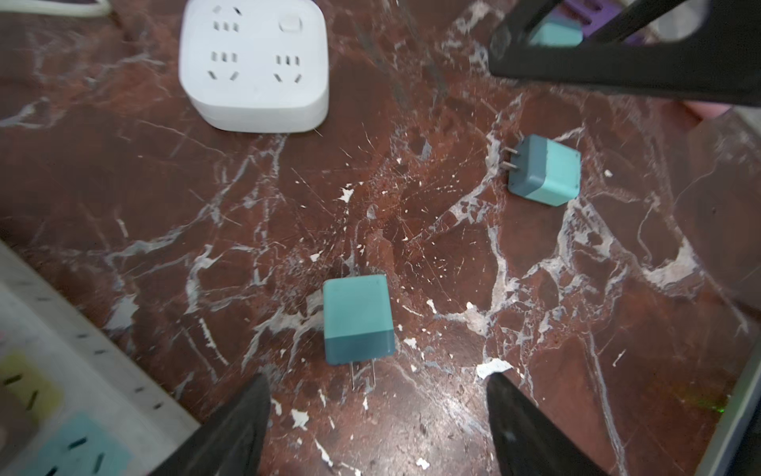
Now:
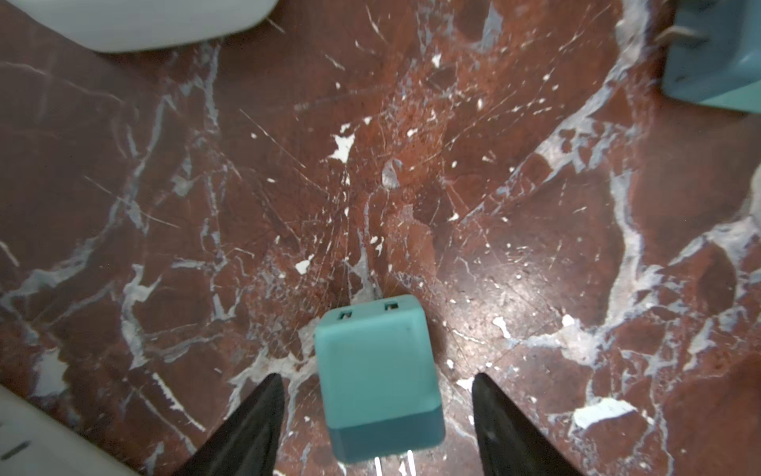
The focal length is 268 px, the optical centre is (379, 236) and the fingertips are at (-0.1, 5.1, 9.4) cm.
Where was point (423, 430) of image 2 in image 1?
[383, 343]
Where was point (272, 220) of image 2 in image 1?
[300, 228]
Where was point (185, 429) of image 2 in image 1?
[213, 362]
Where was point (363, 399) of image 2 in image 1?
[349, 321]
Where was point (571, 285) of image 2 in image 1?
[470, 285]
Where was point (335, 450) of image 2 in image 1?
[328, 355]
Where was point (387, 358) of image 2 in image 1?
[365, 299]
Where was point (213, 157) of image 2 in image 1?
[271, 190]
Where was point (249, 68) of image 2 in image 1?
[300, 149]
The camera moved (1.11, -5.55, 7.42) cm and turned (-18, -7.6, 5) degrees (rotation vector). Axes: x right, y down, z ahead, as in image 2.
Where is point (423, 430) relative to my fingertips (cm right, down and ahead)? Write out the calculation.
Match in image 1: (383, 343)
Lens distortion: small
Without the rotation = (383, 343) rotated by (18, 7.6, -5) degrees = (423, 252)
Parallax in y = 252 - 430 = -178 px
Pixels from centre = 252 - 236 = 16 px
Depth = (focal length · move down - pixels from centre · move ahead) / parallax = (268 · (-5.55) - 16 · 7.42) / (-178) = (-1487.4 - 118.72) / (-178) = -1606.12 / (-178) = 9.0 cm
Right of the camera ≈ 1.5 cm
Down from the camera ≈ 6.1 cm
From the fingertips = (right, down, depth) - fingertips = (1.5, 6.1, 9.0) - (-0.1, 5.1, 9.4) = (1.6, 1.0, -0.4) cm
Between the fingers? yes
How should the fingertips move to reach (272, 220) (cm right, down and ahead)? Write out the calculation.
Match in image 1: (300, 228)
Lens distortion: small
Without the rotation = (300, 228) rotated by (18, 7.6, -5) degrees = (330, 147)
Parallax in y = 147 - 220 = -73 px
Pixels from centre = 147 - 236 = -89 px
Depth = (focal length · move down - pixels from centre · move ahead) / parallax = (268 · (-5.55) - (-89) · 7.42) / (-73) = (-1487.4 - (-660.38)) / (-73) = -827.02 / (-73) = 11.3 cm
Right of the camera = (x - centre x) · depth / focal length = (272 - 379) · 11.3 / 268 = -4.5 cm
Down from the camera = (y - centre y) · depth / focal length = (220 - 236) · 11.3 / 268 = -0.7 cm
From the fingertips = (right, down, depth) - fingertips = (-4.5, -0.7, 11.3) - (-0.1, 5.1, 9.4) = (-4.4, -5.8, 1.9) cm
Between the fingers? no
